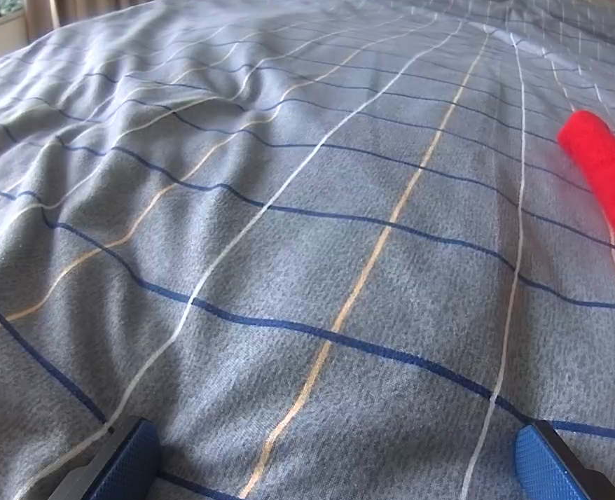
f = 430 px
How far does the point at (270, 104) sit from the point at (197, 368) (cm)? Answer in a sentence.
The segment joining the point at (197, 368) and the point at (270, 104) has a length of 19 cm.
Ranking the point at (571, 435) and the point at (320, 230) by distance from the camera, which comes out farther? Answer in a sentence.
Comparing the point at (571, 435) with the point at (320, 230), the object at greater depth is the point at (320, 230).
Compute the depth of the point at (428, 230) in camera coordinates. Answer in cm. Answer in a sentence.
The depth of the point at (428, 230) is 15 cm.
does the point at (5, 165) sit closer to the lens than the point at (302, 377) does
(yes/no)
No
